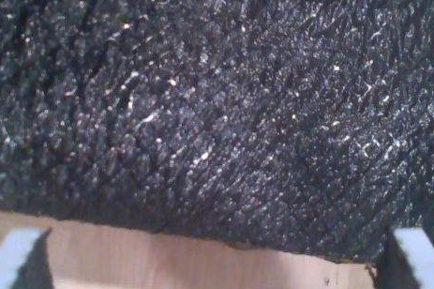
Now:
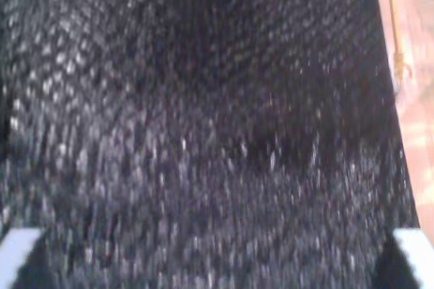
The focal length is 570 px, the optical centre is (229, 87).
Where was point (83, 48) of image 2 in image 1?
out of view
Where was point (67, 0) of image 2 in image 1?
out of view
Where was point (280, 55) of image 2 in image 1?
out of view
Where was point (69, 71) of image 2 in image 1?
out of view
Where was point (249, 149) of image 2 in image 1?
out of view
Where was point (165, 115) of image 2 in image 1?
out of view
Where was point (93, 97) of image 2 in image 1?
out of view
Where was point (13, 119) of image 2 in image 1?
out of view
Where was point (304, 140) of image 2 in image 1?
out of view
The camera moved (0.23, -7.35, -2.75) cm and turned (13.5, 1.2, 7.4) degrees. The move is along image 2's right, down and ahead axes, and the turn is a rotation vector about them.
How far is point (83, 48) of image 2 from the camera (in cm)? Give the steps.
Same point in image 1: out of view, so can't triangulate
Depth ≈ 33.8 cm
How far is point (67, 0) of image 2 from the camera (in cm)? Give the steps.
Same point in image 1: out of view, so can't triangulate
Depth ≈ 35.0 cm
